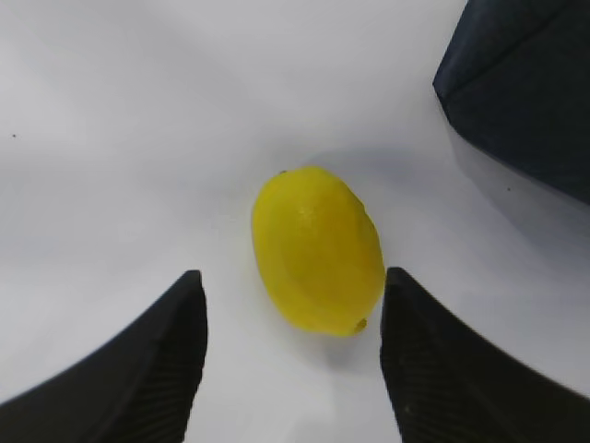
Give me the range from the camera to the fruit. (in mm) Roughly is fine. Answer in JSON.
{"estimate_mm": 168}
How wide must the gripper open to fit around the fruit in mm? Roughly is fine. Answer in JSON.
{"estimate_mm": 51}
